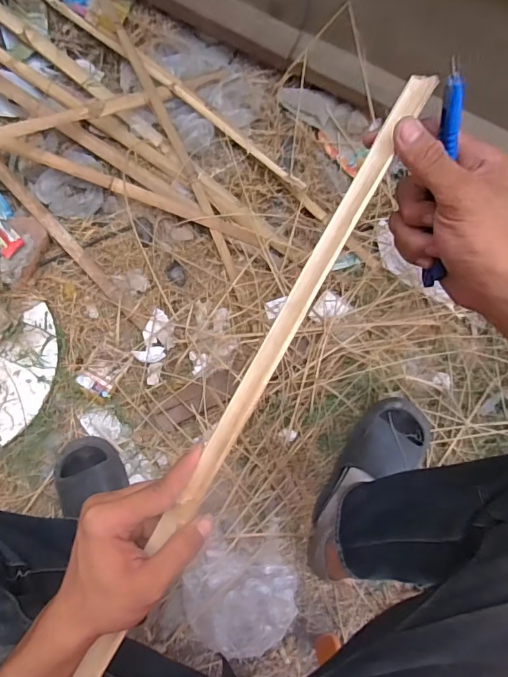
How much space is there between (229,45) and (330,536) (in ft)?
3.15

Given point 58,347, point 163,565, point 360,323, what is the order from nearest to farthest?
1. point 163,565
2. point 58,347
3. point 360,323

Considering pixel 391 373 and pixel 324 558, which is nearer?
pixel 324 558

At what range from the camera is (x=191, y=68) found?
97.7 centimetres

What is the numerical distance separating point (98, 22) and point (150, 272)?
498 mm

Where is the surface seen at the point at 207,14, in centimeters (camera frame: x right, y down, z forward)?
(-9.8, -61.5, 97.4)

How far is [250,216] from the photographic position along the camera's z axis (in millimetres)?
898

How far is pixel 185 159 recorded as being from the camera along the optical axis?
90.0 centimetres

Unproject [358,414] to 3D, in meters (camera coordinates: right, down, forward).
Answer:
(0.187, 0.145, 0.841)

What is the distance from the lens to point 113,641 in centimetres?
30.3

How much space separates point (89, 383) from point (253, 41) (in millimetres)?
717

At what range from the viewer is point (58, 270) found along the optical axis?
84.0 cm

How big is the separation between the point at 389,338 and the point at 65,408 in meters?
0.60

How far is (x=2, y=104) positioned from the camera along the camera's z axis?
87.5 centimetres

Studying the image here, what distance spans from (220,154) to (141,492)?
2.624ft

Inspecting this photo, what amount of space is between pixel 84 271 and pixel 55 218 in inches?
4.69

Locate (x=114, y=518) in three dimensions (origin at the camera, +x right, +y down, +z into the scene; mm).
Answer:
(-95, 122, 285)

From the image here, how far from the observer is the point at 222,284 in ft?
2.88

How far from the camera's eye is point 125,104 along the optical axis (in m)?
0.88

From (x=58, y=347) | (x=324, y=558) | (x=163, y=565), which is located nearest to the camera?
(x=163, y=565)

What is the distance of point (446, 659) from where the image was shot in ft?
1.22

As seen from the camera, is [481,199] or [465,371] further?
[465,371]

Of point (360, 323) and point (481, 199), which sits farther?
point (360, 323)
